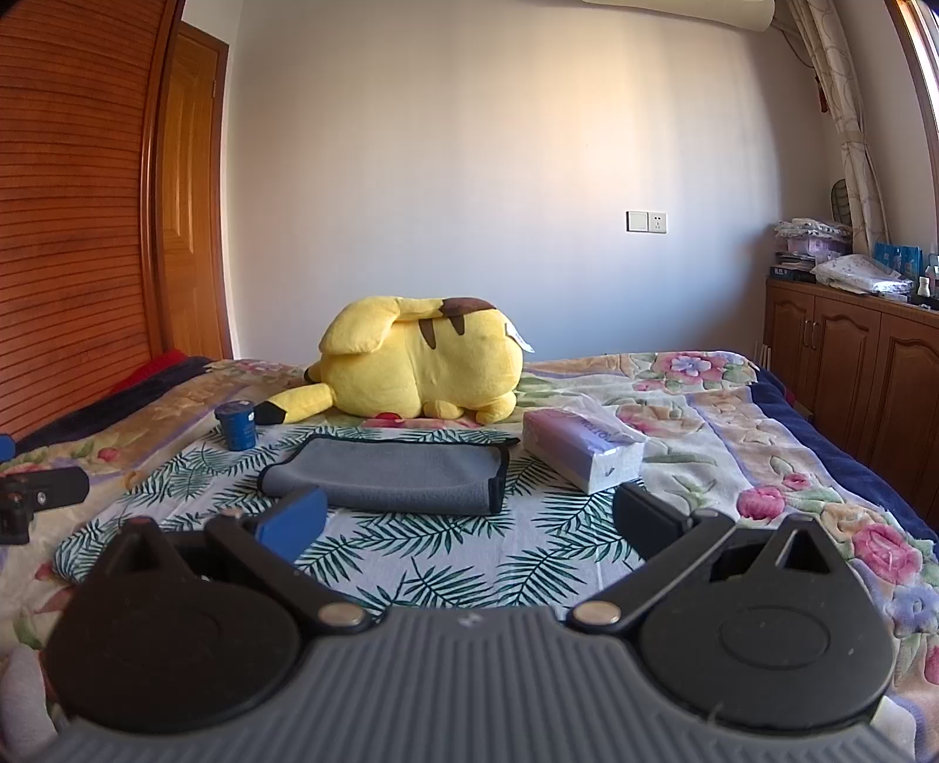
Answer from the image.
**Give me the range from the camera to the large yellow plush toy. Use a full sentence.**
From the viewpoint of this photo, the large yellow plush toy is 762 millimetres away.

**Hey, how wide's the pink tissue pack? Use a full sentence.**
To fit around the pink tissue pack, the fingers should spread 98 millimetres.

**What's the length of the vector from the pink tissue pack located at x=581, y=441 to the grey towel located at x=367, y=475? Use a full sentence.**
The estimated distance from the grey towel located at x=367, y=475 to the pink tissue pack located at x=581, y=441 is 262 millimetres.

